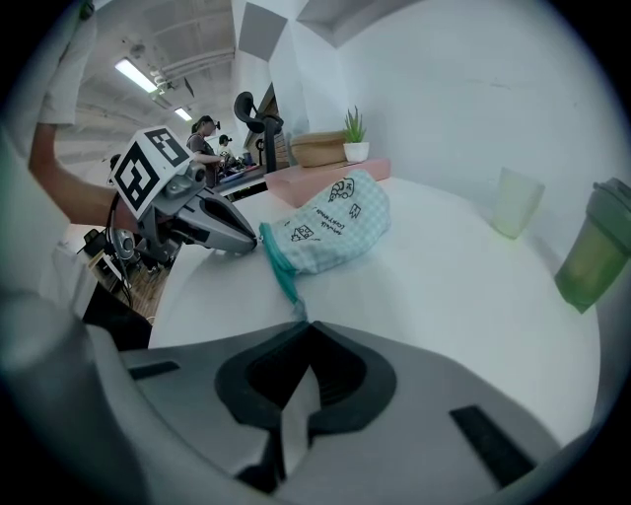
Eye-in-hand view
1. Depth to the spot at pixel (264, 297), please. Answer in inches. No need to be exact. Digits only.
6
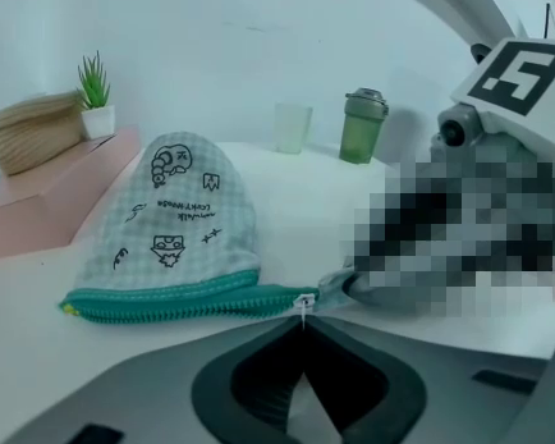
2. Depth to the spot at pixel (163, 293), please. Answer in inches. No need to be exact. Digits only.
4
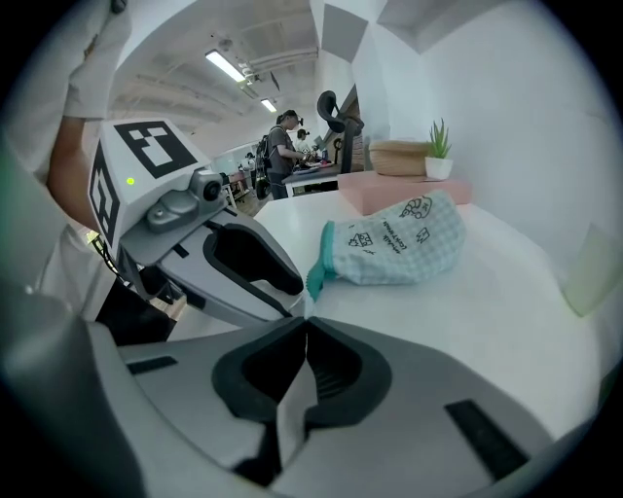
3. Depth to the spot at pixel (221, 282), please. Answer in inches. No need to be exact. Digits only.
3
